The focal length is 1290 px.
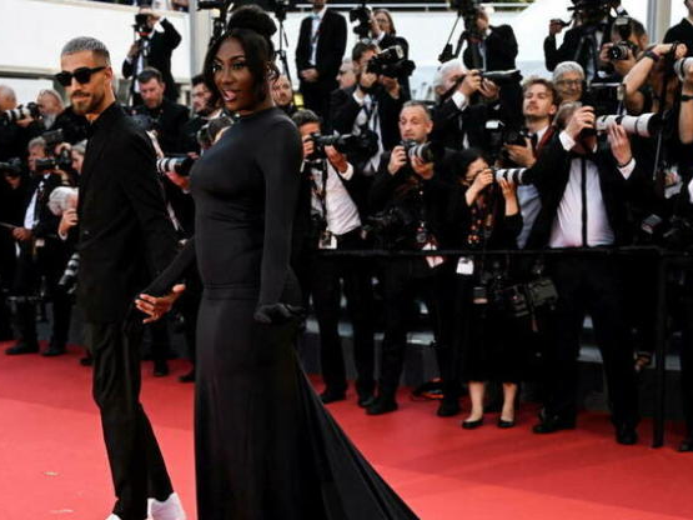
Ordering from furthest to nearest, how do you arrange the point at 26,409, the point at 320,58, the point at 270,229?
the point at 320,58 → the point at 26,409 → the point at 270,229

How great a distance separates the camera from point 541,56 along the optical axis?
13.4m

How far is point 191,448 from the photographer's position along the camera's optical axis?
5874 mm

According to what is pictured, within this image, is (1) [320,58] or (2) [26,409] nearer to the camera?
(2) [26,409]

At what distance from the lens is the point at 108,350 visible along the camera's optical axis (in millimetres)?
4222

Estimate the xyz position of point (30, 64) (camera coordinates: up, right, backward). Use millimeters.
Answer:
(2820, -4556, -18434)

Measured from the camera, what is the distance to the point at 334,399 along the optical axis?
700 cm

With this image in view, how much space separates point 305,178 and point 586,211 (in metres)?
2.76

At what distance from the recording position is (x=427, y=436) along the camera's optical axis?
6.09 meters

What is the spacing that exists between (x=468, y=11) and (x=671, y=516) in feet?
12.5

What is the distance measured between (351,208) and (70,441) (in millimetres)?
1974

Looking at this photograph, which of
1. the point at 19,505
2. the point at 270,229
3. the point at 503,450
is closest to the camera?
the point at 270,229

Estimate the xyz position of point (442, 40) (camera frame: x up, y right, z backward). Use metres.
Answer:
(2.86, 1.25, -16.86)

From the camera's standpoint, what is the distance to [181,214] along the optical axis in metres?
7.72

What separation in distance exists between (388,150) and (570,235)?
1.48 metres

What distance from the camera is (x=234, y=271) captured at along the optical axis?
333 centimetres

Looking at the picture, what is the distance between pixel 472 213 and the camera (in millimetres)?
6243

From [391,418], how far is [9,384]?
8.36 feet

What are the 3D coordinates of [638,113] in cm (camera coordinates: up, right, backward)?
(68, 136, -603)

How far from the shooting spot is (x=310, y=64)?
10363 mm

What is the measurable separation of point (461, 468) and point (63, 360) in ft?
12.9

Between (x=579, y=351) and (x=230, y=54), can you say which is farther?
(x=579, y=351)

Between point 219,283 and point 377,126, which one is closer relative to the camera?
point 219,283
